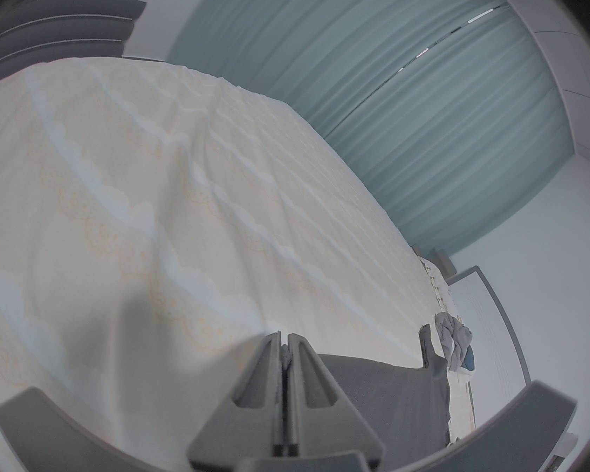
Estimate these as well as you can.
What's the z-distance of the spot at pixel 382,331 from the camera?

21.5 centimetres

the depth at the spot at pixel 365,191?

96.7 centimetres

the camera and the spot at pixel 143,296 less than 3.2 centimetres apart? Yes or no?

no

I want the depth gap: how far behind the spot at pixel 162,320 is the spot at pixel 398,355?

14.7 centimetres

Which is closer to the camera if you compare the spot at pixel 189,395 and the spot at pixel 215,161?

the spot at pixel 189,395

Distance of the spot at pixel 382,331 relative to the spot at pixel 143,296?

26.3 centimetres

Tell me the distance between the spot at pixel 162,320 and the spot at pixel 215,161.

14.9 centimetres

